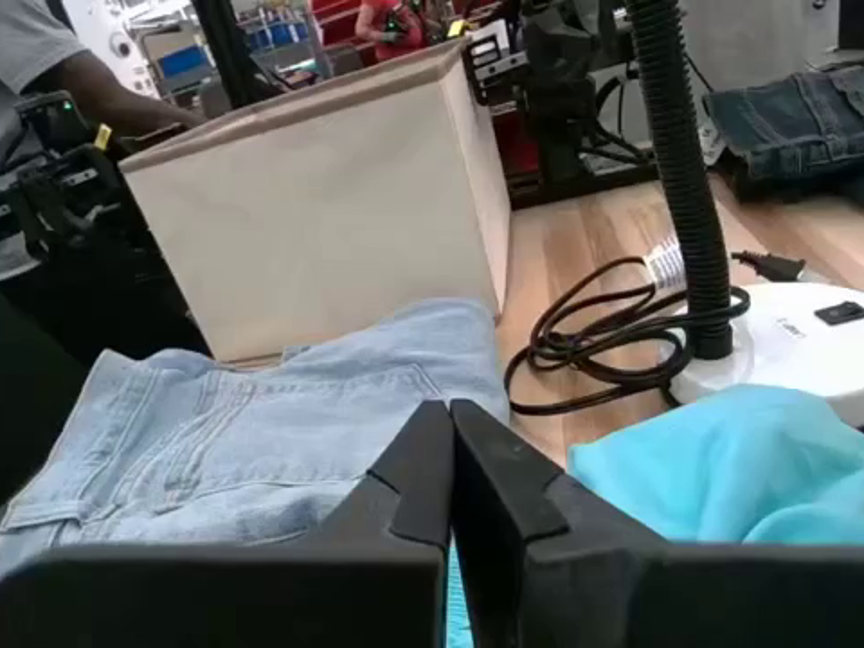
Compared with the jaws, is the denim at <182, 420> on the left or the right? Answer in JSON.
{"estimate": "left"}
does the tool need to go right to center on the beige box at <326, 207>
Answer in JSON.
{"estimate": false}
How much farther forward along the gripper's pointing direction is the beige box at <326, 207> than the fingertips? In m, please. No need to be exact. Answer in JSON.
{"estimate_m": 0.38}
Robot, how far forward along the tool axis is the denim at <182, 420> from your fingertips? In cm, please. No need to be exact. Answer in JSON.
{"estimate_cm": 29}
